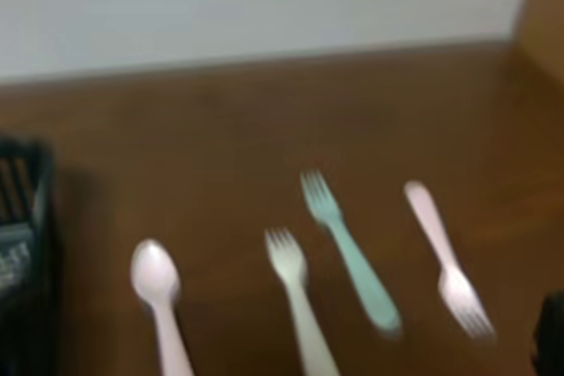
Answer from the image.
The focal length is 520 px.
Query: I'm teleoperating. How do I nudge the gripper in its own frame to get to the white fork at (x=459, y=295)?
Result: Right: 5.1 in / down: 8.2 in / forward: 9.6 in.
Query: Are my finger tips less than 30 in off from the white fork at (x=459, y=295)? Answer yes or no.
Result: Yes.
